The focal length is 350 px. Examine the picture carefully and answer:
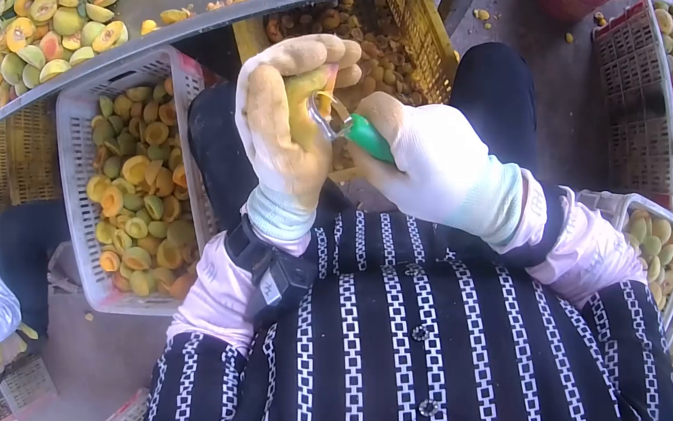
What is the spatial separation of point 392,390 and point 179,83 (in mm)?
582

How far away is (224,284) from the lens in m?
0.278

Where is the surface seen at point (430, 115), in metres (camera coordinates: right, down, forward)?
(0.064, -0.062, 0.218)

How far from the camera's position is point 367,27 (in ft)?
2.545

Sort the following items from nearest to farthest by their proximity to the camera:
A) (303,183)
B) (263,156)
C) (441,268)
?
(263,156) → (303,183) → (441,268)

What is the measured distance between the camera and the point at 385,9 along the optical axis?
0.779m

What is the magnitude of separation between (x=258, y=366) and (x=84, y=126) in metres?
0.786

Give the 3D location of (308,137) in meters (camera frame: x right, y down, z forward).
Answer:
(-0.018, -0.046, 0.215)

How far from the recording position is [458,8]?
1.675ft

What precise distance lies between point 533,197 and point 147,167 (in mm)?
684

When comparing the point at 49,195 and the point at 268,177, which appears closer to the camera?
the point at 268,177

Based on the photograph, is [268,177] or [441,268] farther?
[441,268]

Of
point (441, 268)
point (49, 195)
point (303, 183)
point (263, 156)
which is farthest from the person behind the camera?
point (49, 195)

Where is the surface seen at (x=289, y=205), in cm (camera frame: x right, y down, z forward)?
(-3.6, -0.4, 26.1)

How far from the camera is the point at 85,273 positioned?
2.090ft

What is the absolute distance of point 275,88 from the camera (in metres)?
0.189

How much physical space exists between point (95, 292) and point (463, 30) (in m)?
1.134

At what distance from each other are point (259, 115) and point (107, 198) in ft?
2.069

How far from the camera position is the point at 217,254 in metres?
0.286

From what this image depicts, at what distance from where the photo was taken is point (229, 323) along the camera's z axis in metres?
0.288

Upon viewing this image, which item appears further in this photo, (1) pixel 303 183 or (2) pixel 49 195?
(2) pixel 49 195

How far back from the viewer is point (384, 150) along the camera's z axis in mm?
220

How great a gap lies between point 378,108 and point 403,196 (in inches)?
2.39
